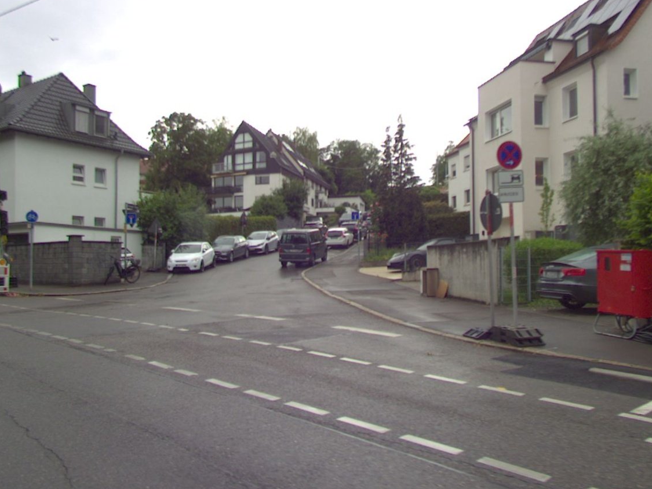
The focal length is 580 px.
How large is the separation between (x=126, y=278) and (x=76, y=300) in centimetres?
479

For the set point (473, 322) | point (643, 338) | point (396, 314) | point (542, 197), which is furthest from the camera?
point (542, 197)

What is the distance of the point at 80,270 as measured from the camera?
2219cm

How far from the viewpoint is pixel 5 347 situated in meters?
8.88

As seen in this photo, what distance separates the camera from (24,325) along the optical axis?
1192 cm

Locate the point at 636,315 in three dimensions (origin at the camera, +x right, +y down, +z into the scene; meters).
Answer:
(4.49, 1.00, 8.54)

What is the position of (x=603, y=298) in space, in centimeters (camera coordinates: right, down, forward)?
(426, 80, 909)

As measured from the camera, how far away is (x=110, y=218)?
3428cm

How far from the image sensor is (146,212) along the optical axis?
31439mm

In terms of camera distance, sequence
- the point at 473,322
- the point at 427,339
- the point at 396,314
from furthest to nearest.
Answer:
the point at 396,314 → the point at 473,322 → the point at 427,339

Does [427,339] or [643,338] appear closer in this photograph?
[643,338]

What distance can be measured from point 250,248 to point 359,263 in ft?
36.3

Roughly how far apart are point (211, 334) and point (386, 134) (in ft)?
92.3

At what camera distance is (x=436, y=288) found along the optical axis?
17.1m

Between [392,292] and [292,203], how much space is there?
3938 centimetres

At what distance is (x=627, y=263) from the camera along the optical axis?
8.68m

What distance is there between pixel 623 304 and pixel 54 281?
20835 mm

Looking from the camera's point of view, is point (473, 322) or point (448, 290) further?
point (448, 290)

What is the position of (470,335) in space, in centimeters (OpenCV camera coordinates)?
(227, 140, 920)

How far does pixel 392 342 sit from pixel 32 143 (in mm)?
27758

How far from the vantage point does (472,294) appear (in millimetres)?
14935

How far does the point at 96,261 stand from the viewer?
22.7 metres

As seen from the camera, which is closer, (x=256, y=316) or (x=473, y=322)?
(x=473, y=322)
